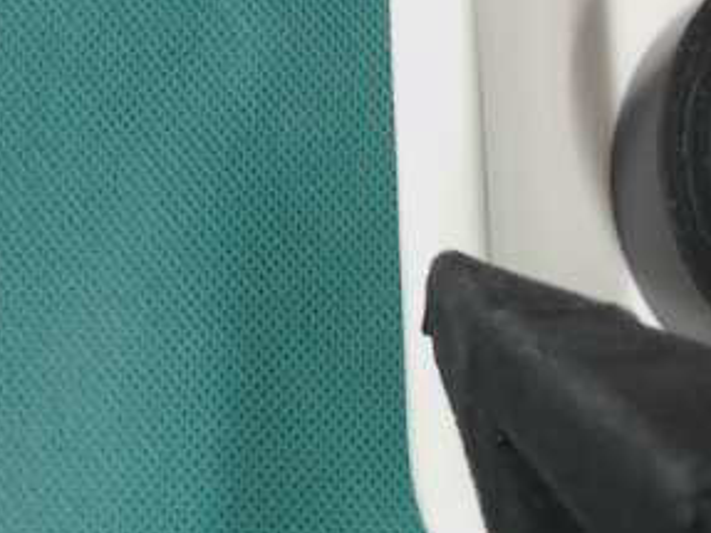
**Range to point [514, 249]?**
23.4 cm

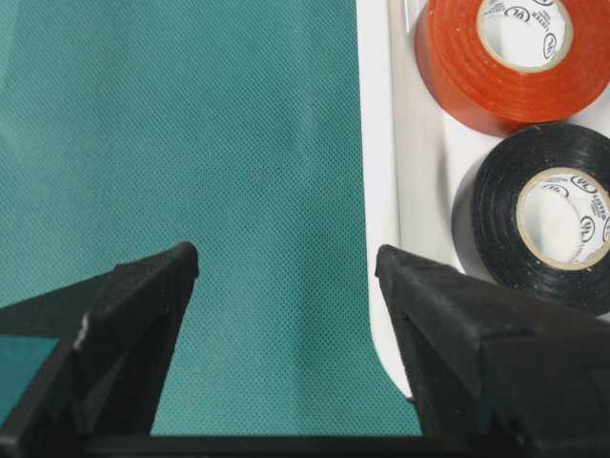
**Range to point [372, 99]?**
19.4 cm

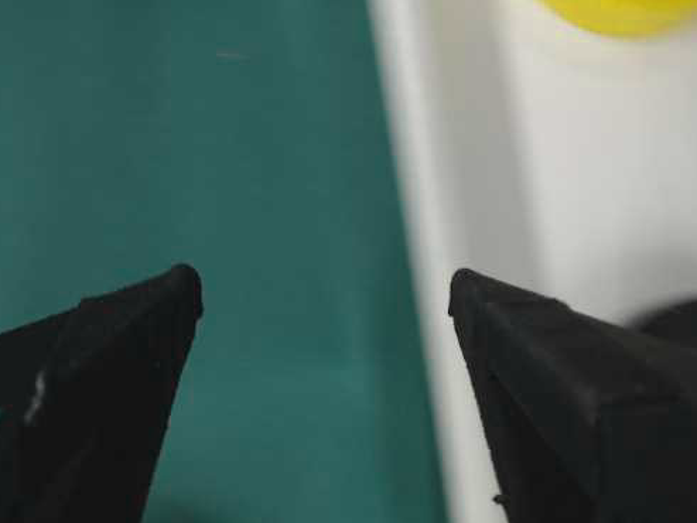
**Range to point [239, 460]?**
24.5 cm

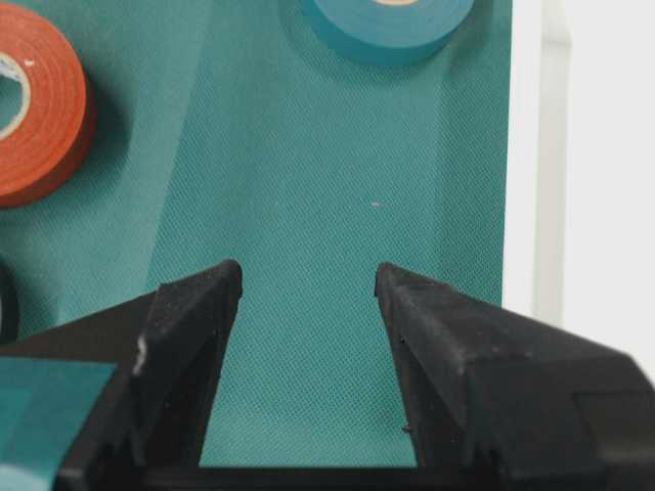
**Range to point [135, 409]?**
8.4 cm

